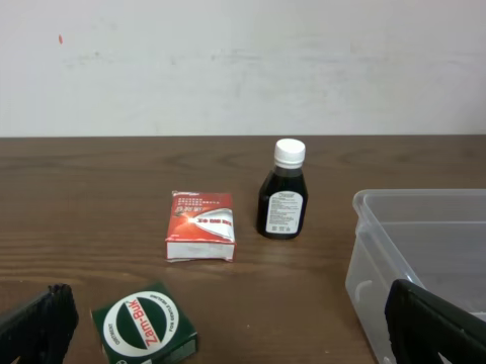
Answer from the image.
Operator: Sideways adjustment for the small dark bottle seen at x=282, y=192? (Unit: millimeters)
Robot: To line the gripper up with the small dark bottle seen at x=282, y=192, it needs to move 62 millimeters right.
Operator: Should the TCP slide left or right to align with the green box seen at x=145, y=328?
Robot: Relative to my fingers, the green box seen at x=145, y=328 is on my left.
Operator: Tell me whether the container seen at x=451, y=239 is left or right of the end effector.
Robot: Relative to the end effector, the container seen at x=451, y=239 falls on the right.
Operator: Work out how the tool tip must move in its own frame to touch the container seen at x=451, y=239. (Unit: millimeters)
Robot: In the tool frame, the offset from the fingertips to the container seen at x=451, y=239 is 207 millimeters right, 104 millimeters down and 173 millimeters forward.
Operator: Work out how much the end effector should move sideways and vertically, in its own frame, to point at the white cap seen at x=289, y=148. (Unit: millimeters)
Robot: In the tool frame, pointing the fingers straight at the white cap seen at x=289, y=148 calls for a shift of 65 millimeters right and 40 millimeters down.
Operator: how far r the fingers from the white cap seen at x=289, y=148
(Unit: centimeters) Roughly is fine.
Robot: Measured at the fingertips, my distance to the white cap seen at x=289, y=148 is 25 centimeters.
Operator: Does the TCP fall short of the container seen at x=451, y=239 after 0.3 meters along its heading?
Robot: no
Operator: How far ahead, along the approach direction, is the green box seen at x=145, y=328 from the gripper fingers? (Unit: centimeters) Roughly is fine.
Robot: In the pointing direction, the distance still to close between the jaws and the green box seen at x=145, y=328 is 10 centimeters.
